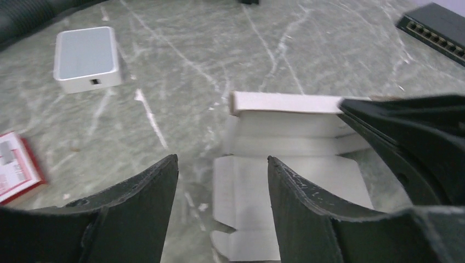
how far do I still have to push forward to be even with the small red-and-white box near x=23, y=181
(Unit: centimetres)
1.6
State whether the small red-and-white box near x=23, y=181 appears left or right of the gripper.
left
